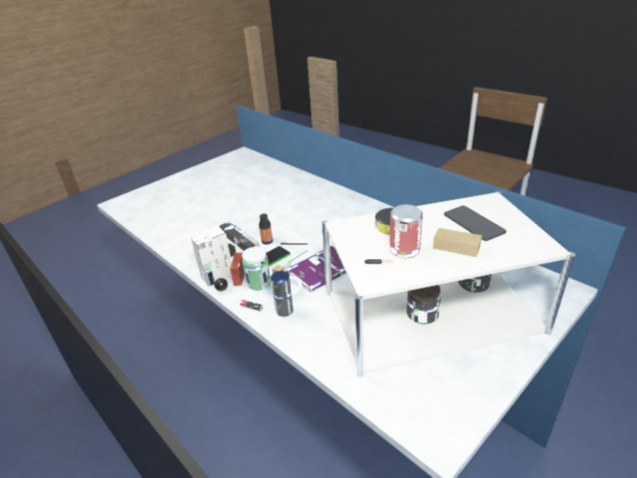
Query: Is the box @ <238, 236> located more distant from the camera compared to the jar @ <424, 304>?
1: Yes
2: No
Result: 1
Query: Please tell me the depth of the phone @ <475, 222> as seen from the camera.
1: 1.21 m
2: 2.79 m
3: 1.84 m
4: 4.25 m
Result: 1
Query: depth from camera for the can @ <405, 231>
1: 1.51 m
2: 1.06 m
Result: 2
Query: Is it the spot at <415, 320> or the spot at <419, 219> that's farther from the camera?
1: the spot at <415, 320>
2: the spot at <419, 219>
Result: 1
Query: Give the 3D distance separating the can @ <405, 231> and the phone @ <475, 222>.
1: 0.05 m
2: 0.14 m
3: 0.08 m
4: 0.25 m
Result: 4
